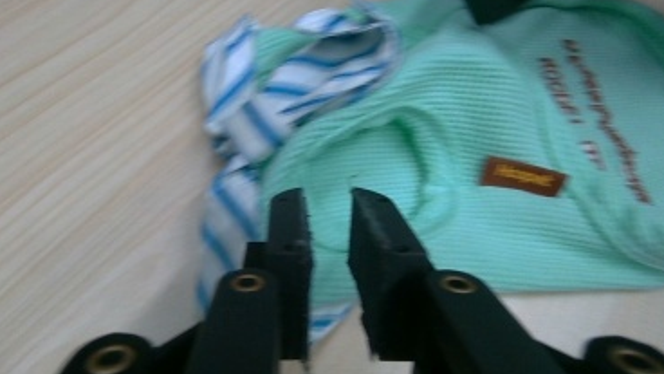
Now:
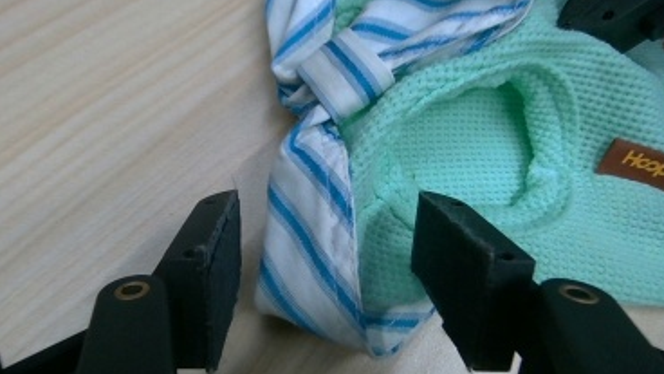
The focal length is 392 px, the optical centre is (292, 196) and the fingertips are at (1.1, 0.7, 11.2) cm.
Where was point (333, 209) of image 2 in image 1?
[244, 237]
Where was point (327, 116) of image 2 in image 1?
[246, 162]
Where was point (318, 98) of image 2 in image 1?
[238, 148]
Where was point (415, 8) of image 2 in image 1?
[313, 69]
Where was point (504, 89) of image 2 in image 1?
[395, 124]
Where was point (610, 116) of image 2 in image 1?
[482, 139]
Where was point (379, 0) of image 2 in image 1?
[284, 67]
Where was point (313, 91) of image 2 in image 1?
[234, 143]
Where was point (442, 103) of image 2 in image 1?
[342, 142]
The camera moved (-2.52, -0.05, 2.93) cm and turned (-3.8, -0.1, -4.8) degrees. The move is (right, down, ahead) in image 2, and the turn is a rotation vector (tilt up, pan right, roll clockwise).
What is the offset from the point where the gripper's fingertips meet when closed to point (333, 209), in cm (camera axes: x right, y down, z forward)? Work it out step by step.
Same point in image 1: (244, 237)
Lens distortion: small
With the camera's turn undone = (244, 237) rotated by (3.8, 0.1, 4.8) degrees = (243, 207)
Parallax in x = 243 - 333 = -90 px
Pixels from centre = 243 - 292 = -49 px
Depth = (focal length × move right - pixels from centre × move ahead) / parallax = (392 × (-2.52) - (-49) × 2.93) / (-90) = (-987.84 - (-143.57)) / (-90) = -844.27 / (-90) = 9.4 cm
Right of the camera = (x - centre x) × depth / focal length = (333 - 292) × 9.4 / 392 = 1.0 cm
Down from the camera = (y - centre y) × depth / focal length = (209 - 196) × 9.4 / 392 = 0.3 cm
Offset = (right, down, depth) - fingertips = (1.0, 0.3, 9.4) - (1.1, 0.7, 11.2) = (-0.1, -0.4, -1.8) cm
If I closed now, would that point be between the fingertips? yes
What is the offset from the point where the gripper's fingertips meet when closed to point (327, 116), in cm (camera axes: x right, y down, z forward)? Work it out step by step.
Same point in image 1: (246, 162)
Lens distortion: small
With the camera's turn undone = (246, 162) rotated by (3.8, 0.1, 4.8) degrees = (250, 132)
Parallax in x = 250 - 327 = -77 px
Pixels from centre = 250 - 292 = -42 px
Depth = (focal length × move right - pixels from centre × move ahead) / parallax = (392 × (-2.52) - (-42) × 2.93) / (-77) = (-987.84 - (-123.06)) / (-77) = -864.78 / (-77) = 11.2 cm
Right of the camera = (x - centre x) × depth / focal length = (327 - 292) × 11.2 / 392 = 1.0 cm
Down from the camera = (y - centre y) × depth / focal length = (116 - 196) × 11.2 / 392 = -2.3 cm
Offset = (right, down, depth) - fingertips = (1.0, -2.3, 11.2) - (1.1, 0.7, 11.2) = (-0.1, -3.0, 0.0) cm
If I closed now, would that point be between the fingertips? no
